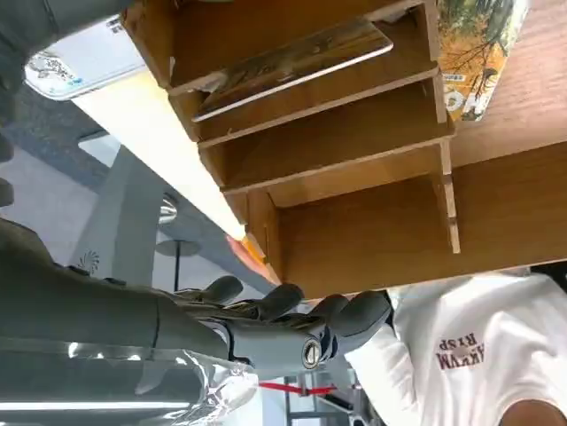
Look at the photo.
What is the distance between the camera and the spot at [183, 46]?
158 mm.
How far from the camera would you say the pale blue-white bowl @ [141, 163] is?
I'd need a view that shows the pale blue-white bowl, and this one doesn't.
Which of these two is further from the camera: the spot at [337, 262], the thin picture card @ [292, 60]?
I think the spot at [337, 262].
